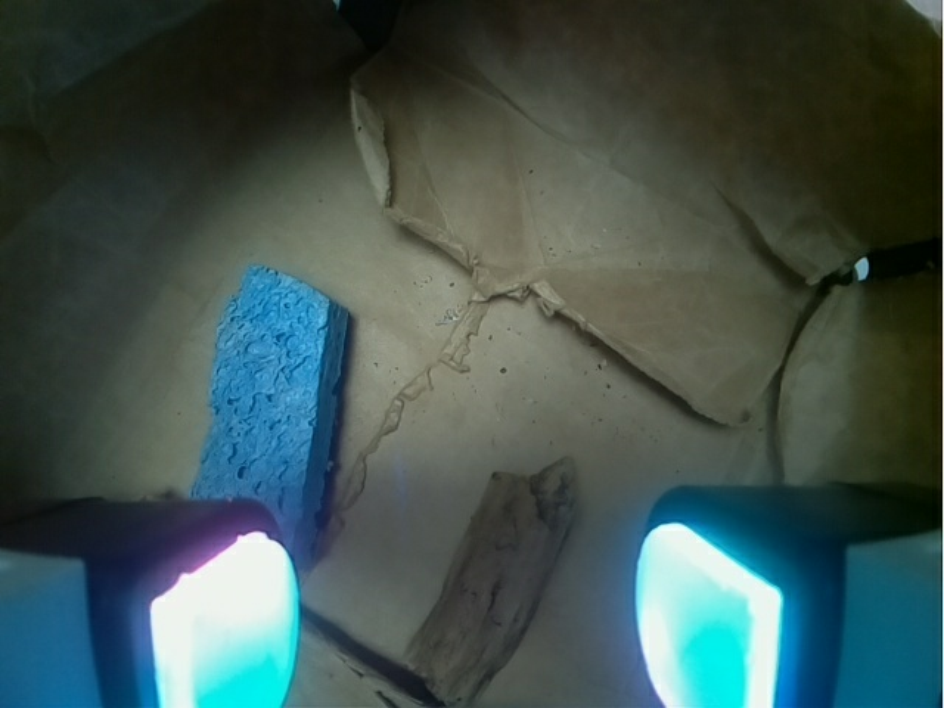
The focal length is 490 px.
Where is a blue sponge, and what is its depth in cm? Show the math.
Pixel: (273, 407)
Endpoints: (212, 407), (335, 427)
Size in pixels = sqrt((335 - 212)^2 + (427 - 407)^2) = 125 px
Real size ≈ 3.0 cm
Depth = focal length * real size / size in pixels = 490 * 3.0 / 125 = 11.8 cm
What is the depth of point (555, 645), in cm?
12.8
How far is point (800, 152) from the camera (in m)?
0.118
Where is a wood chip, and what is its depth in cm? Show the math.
Pixel: (494, 583)
Endpoints: (454, 556), (540, 598)
Size in pixels = sqrt((540 - 454)^2 + (598 - 556)^2) = 96 px
Real size ≈ 2.5 cm
Depth = focal length * real size / size in pixels = 490 * 2.5 / 96 = 12.8 cm
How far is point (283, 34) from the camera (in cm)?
12.0
